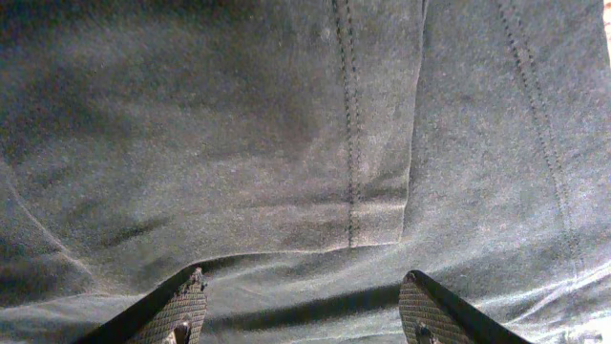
### What distance separates point (153, 160) from the camera? Use centimetres. Answer in JSON.
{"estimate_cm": 12.6}

### Estimate the distance from the camera to point (288, 190). Use centimetres. Answer in JSON.
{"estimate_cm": 13.6}

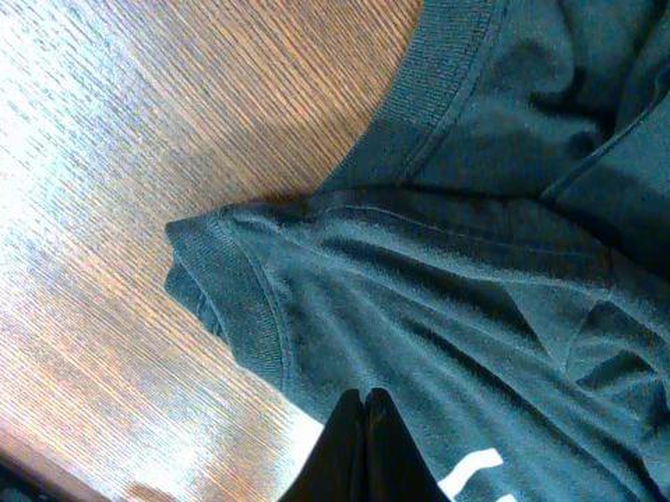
### What distance separates point (231, 294) from the camera? Use centimetres. Answer in JSON.
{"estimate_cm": 18.6}

### Estimate the distance from the camera to point (215, 50). Use centimetres. Answer in JSON.
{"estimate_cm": 15.1}

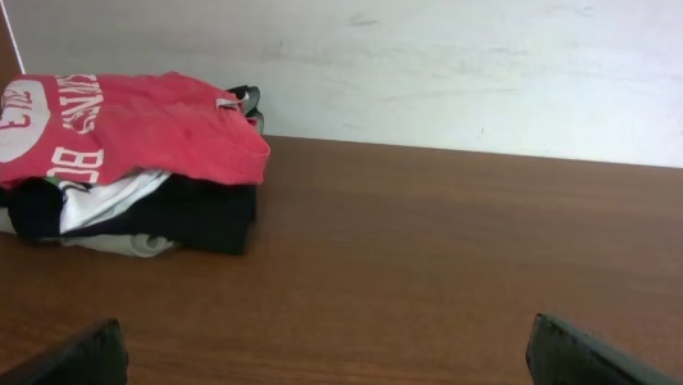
### What distance separates point (373, 114) from the camera? Use centimetres. Answer in JSON.
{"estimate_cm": 61.3}

### Estimate the distance from the camera to point (19, 103). Use centimetres. Answer in JSON.
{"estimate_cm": 39.2}

